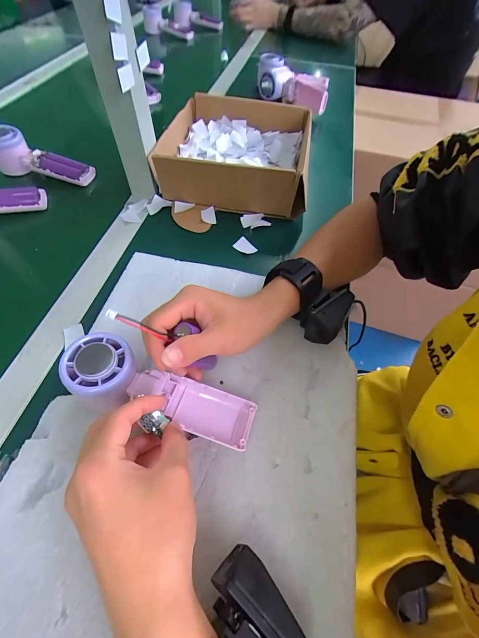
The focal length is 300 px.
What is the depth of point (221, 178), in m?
0.441
